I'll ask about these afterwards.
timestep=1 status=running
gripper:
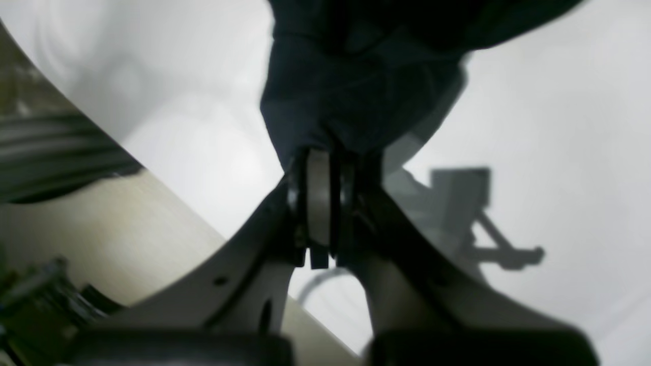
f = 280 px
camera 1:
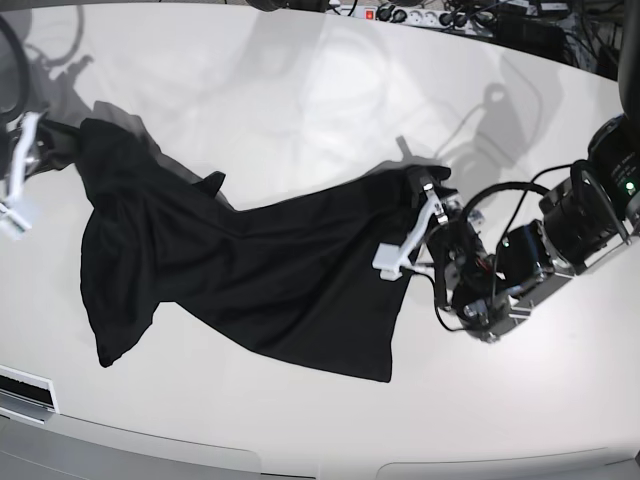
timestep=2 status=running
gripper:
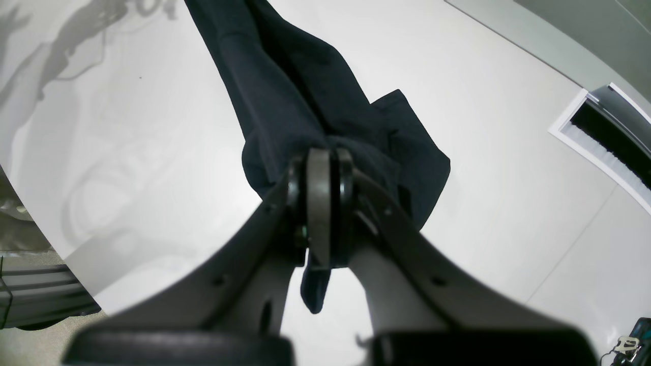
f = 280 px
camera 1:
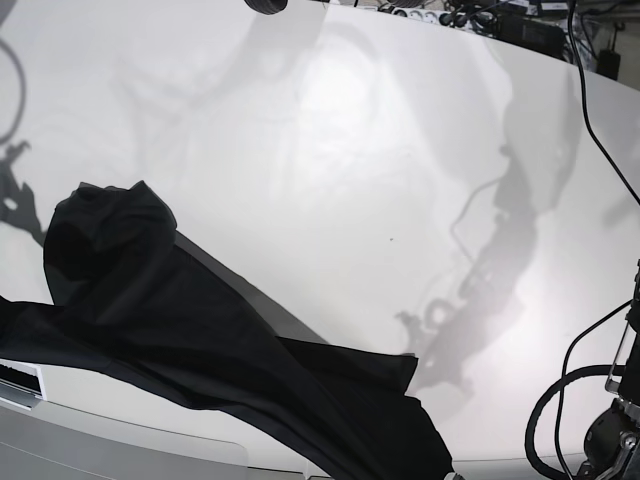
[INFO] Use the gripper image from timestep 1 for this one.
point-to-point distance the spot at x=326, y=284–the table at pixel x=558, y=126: 20.8cm
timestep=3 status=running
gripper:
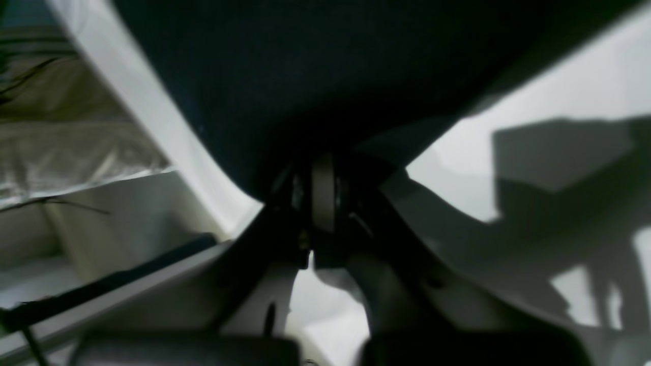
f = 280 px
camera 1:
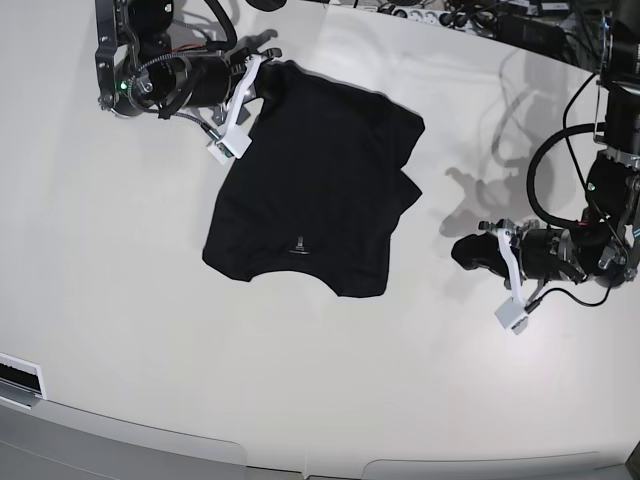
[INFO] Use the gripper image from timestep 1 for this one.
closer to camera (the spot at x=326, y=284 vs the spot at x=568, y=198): the spot at x=568, y=198
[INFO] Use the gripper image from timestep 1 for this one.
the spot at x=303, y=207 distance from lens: 9.4cm
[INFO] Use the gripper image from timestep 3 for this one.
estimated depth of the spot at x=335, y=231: 9.3cm
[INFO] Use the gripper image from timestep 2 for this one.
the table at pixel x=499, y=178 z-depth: 40.1cm
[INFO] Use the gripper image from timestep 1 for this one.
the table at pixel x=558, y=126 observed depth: 17.5cm
